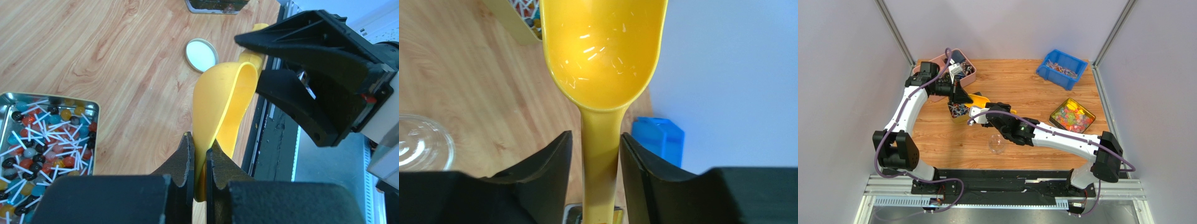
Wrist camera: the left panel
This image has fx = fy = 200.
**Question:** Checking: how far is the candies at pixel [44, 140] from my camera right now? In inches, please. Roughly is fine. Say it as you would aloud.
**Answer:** eleven inches

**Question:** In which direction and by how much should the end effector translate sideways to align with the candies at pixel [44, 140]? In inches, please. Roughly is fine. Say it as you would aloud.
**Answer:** left nine inches

